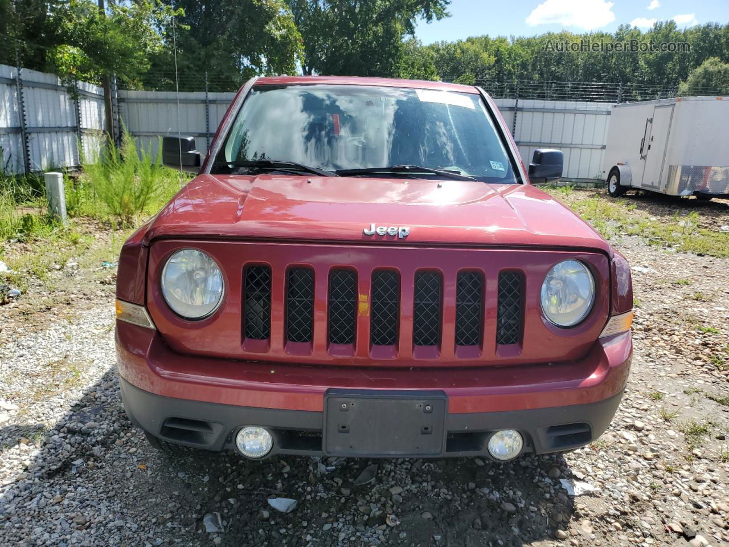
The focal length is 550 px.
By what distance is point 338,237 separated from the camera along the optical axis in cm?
193

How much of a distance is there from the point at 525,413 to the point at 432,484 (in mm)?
838

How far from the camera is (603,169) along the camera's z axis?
16.7 meters

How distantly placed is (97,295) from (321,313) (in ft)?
13.1

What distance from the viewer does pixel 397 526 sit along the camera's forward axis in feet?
7.47

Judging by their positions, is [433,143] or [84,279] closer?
[433,143]

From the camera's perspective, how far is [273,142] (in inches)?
121

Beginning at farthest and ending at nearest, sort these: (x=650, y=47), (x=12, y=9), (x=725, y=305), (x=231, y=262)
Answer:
1. (x=650, y=47)
2. (x=12, y=9)
3. (x=725, y=305)
4. (x=231, y=262)

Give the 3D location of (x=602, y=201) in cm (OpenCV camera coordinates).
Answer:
(597, -179, 1388)

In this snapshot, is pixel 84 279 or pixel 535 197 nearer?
pixel 535 197

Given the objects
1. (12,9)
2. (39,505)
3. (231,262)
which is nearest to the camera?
(231,262)

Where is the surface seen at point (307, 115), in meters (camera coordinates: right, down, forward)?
(-0.33, -0.91, 3.20)

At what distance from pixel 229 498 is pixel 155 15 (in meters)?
15.0

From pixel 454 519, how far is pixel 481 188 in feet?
4.90

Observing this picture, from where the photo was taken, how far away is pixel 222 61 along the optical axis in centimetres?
2562

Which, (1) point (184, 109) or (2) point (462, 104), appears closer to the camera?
(2) point (462, 104)

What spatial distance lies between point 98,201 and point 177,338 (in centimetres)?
707

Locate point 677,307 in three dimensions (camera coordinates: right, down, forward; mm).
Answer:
(3080, 339, 5441)

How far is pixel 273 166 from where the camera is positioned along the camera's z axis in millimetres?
2875

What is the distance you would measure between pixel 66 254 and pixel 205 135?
12.2 meters

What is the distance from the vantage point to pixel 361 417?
187 centimetres

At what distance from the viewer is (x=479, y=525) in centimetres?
230

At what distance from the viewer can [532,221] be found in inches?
84.4
